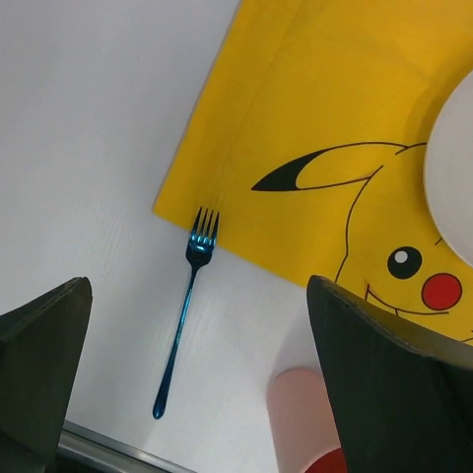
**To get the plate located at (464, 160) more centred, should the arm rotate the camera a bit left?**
no

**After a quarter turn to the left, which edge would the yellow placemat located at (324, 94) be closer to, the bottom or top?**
top

